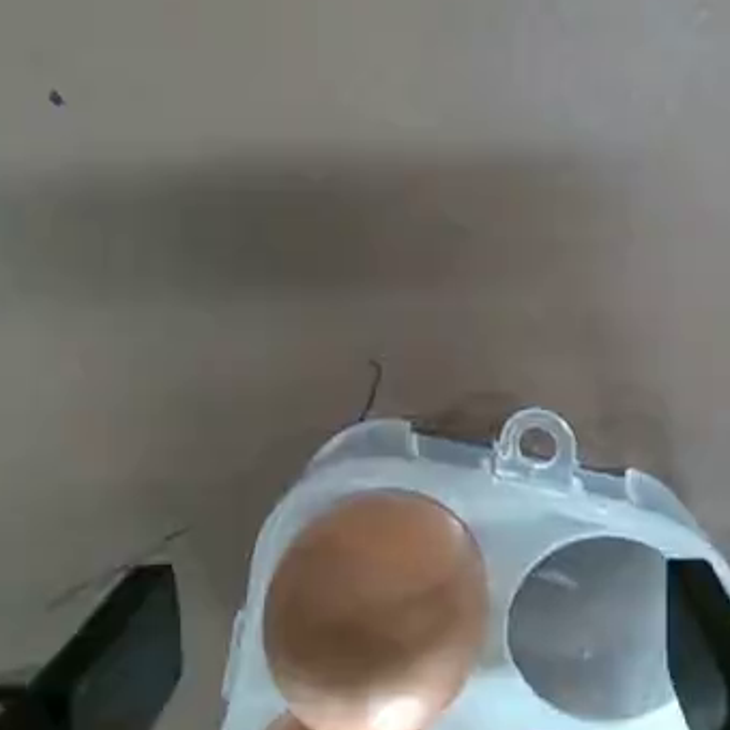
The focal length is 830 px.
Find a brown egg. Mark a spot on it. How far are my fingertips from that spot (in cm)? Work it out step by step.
Where the fingertips would meet: at (429, 567), depth ≈ 15.6 cm
Brown egg: at (374, 615), depth ≈ 14.7 cm
Ahead = object depth - fingertip depth = 14.7 - 15.6 = -0.9 cm
Right of the fingertips ≈ -0.9 cm
Down from the fingertips ≈ 0.6 cm
Distance = √(ahead² + right² + down²) = √((-0.9)² + (-0.9)² + 0.6²) = 1.4 cm
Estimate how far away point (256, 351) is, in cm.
19.4
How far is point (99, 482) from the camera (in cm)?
19.9
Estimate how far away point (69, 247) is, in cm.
19.1
